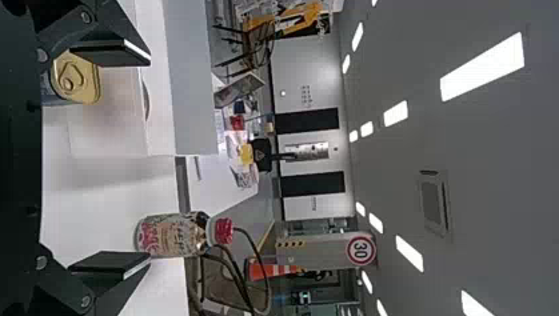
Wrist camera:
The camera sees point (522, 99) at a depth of 2.09 m.
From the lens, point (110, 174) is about 0.38 m away.
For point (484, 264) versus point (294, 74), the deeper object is point (294, 74).
